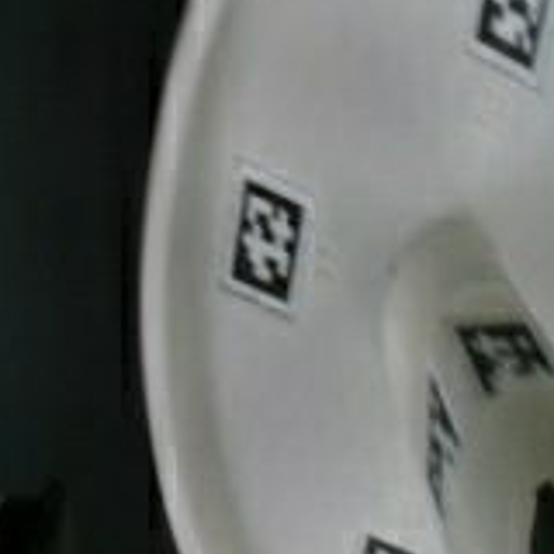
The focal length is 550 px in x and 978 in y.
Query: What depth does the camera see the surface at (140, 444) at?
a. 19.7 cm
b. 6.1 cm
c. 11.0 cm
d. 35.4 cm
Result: a. 19.7 cm
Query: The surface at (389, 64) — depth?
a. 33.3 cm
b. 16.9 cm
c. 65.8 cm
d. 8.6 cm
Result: b. 16.9 cm
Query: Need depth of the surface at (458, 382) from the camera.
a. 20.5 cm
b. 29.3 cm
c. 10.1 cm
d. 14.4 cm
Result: d. 14.4 cm
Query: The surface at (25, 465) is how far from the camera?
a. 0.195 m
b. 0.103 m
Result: a. 0.195 m
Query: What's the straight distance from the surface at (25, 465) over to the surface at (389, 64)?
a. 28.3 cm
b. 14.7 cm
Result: b. 14.7 cm
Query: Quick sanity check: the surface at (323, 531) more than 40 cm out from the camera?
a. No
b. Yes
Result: a. No
